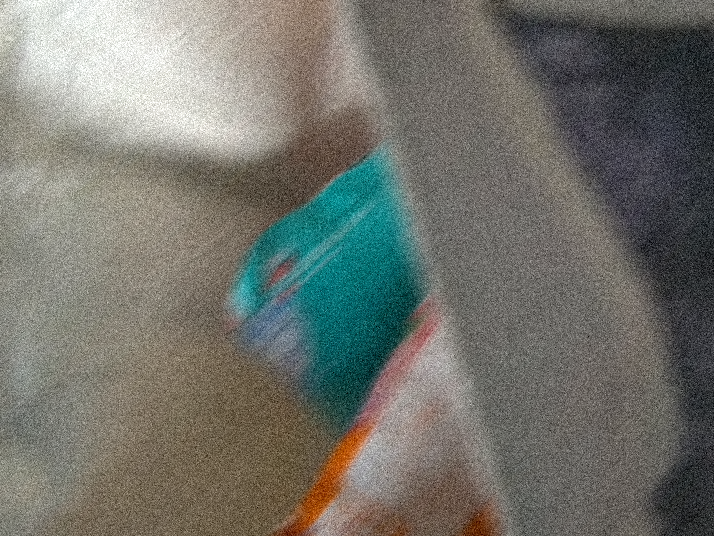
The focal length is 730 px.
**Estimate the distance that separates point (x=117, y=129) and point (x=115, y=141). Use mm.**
Around 4 millimetres

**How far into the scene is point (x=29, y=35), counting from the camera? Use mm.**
Around 256 millimetres

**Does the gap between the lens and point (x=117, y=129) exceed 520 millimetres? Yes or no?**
No

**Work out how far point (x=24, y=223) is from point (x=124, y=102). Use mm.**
Around 50 millimetres

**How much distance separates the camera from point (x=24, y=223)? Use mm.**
Around 289 millimetres

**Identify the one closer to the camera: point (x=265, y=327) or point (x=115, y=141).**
Point (x=265, y=327)

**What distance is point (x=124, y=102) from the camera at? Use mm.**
Around 281 millimetres

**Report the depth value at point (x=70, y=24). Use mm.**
Around 254 millimetres

